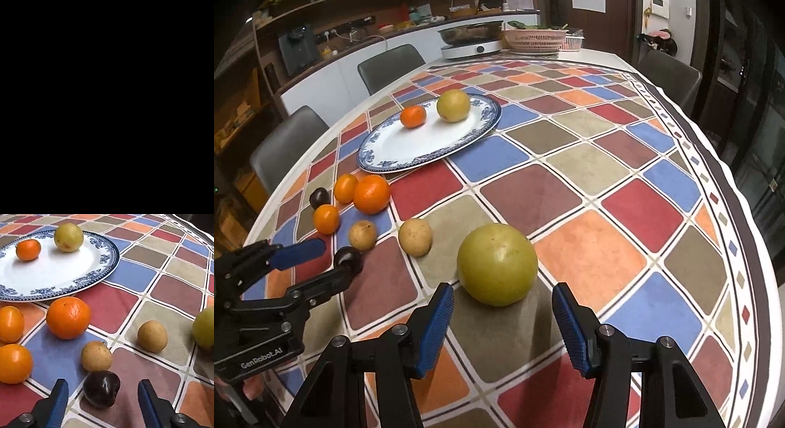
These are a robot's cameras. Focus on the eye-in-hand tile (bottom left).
the biggest near 68,317 width (real) (cm): 3.8
